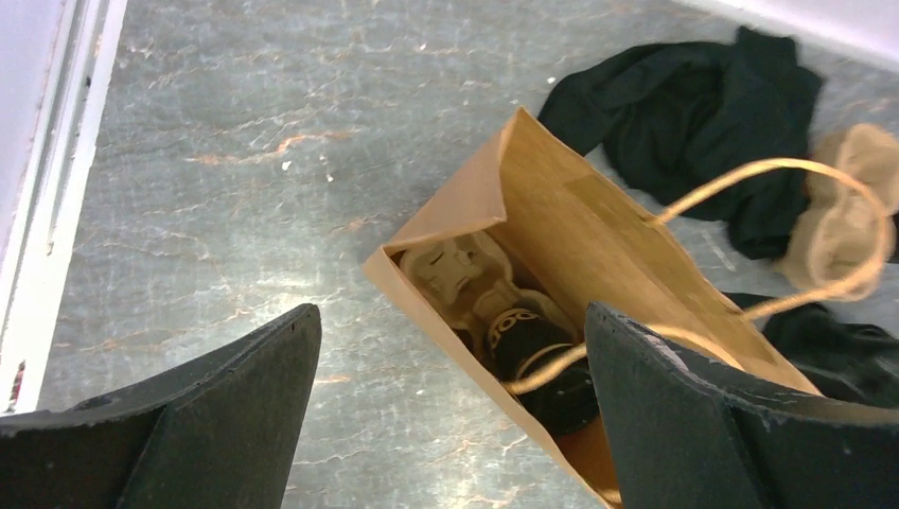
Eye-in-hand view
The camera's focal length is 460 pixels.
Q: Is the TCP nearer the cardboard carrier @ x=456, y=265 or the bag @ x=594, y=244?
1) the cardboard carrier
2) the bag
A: 2) the bag
